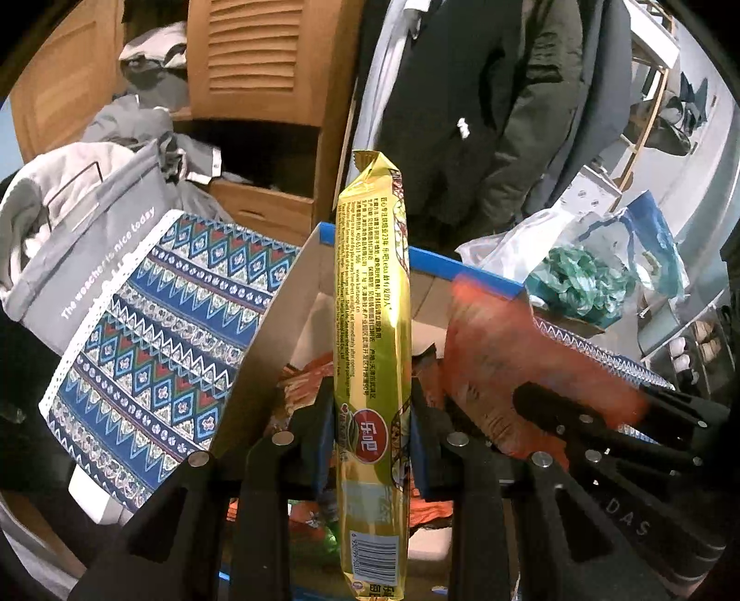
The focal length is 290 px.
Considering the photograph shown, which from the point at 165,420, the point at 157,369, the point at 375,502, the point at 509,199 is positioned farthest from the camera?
the point at 509,199

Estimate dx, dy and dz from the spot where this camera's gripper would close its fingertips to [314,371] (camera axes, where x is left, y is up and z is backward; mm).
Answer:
(40, -9, -73)

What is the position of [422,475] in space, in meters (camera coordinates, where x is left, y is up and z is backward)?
(-0.015, -0.047, -0.071)

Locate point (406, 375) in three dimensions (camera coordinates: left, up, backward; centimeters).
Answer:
(-1.4, -2.3, -9.9)

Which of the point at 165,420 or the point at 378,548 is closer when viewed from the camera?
the point at 378,548

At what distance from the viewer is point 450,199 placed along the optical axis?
508 mm

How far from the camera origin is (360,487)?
90mm

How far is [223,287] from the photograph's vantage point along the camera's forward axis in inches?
13.28

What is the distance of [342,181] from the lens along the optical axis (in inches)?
26.60

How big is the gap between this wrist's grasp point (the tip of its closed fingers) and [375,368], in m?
0.036

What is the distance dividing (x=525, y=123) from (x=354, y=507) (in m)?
0.533

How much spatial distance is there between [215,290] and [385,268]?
12.21 inches

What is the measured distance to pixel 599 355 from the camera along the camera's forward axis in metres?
0.363

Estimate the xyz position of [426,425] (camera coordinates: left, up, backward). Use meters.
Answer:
(-0.019, -0.037, -0.086)

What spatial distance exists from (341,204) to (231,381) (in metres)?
0.256

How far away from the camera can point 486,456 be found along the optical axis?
0.068 meters

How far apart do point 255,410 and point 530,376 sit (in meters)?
0.205

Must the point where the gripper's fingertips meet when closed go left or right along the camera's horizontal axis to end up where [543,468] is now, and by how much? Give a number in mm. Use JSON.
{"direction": "right", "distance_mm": 49}

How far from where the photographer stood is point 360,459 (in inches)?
3.64

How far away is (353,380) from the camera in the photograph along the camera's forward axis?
0.099m

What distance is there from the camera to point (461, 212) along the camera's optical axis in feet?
1.708

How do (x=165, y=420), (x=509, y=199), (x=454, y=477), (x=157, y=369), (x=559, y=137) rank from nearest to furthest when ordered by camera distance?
(x=454, y=477) < (x=165, y=420) < (x=157, y=369) < (x=559, y=137) < (x=509, y=199)

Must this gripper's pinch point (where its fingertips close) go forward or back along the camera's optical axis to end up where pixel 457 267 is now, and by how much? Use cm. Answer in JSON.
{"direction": "forward", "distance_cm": 13.8}

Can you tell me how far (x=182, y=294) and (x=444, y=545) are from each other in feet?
1.414

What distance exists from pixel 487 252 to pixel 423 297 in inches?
10.41

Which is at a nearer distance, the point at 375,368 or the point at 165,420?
the point at 375,368

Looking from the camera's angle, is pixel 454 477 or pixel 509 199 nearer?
pixel 454 477
